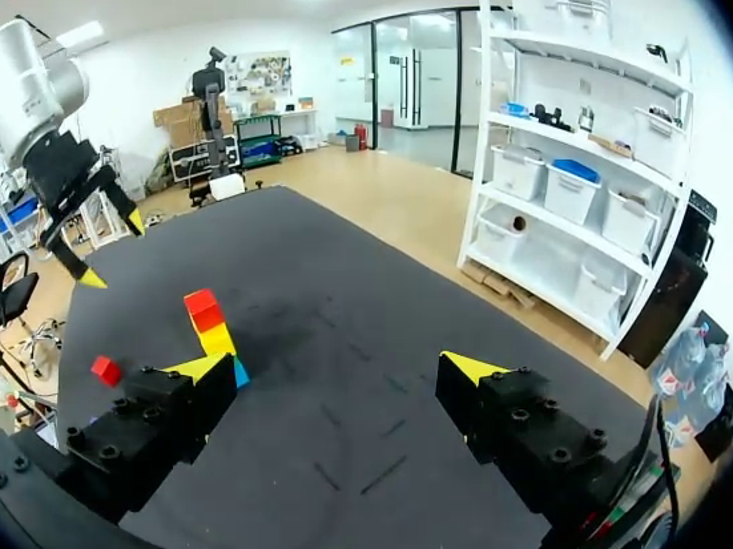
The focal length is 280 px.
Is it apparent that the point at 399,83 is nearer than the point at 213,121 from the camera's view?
No

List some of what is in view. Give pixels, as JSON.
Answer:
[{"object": "loose red cube", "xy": [107, 371]}]

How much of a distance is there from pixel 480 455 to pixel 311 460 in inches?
8.97

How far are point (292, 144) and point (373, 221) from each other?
250.4 centimetres

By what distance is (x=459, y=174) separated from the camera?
321.9cm

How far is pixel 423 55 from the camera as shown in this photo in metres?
2.69

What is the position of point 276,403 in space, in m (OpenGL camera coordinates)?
(-0.100, -0.149, -0.286)

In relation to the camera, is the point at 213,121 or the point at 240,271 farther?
the point at 213,121

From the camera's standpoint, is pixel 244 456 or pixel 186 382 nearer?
pixel 186 382

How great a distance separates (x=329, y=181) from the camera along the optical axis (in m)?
2.94

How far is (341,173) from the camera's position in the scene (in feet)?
10.34

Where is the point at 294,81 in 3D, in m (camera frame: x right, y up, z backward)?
(-1.042, 2.904, -3.415)

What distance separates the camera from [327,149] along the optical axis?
414.5cm

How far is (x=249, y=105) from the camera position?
10.502ft

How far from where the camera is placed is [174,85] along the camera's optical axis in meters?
2.40

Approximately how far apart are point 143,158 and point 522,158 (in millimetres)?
4144

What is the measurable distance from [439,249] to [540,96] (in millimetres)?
1260

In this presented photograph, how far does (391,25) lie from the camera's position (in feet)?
8.87
